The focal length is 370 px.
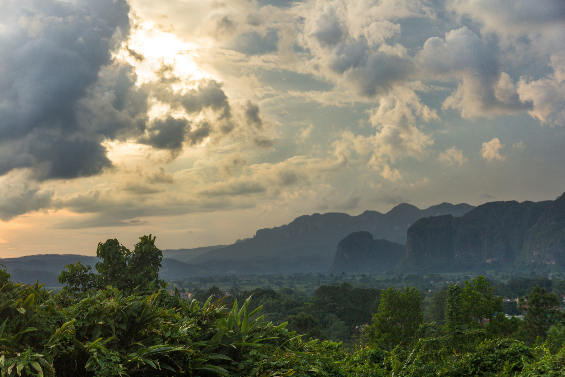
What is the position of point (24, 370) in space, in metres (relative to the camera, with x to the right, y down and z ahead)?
(-3.06, 2.16, 4.40)

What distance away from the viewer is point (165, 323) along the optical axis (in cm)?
565

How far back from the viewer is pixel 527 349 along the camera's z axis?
29.8 ft

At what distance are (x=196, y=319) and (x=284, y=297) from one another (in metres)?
70.0

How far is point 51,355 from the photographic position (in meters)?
4.57

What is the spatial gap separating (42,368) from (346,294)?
65.2 meters

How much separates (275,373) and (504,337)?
308 inches

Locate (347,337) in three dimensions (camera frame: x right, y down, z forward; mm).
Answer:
(9462, 21473, 53594)

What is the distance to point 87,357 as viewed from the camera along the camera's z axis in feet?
16.2

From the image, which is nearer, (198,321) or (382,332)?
(198,321)

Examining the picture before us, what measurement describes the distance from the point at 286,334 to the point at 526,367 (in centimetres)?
532

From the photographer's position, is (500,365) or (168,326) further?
(500,365)

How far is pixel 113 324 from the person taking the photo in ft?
17.2

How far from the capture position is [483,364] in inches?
348

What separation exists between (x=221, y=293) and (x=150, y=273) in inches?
2132

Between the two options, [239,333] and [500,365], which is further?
[500,365]

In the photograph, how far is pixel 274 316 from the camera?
53.7m

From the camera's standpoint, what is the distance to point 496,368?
8.74 meters

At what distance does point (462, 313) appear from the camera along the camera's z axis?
18.8 metres

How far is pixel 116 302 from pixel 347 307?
205ft

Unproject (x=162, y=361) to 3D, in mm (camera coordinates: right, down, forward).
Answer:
(-1656, 2377, 5105)

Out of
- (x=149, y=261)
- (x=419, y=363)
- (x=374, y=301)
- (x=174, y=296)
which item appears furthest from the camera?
(x=374, y=301)

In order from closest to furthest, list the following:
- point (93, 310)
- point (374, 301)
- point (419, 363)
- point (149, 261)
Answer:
point (93, 310), point (419, 363), point (149, 261), point (374, 301)
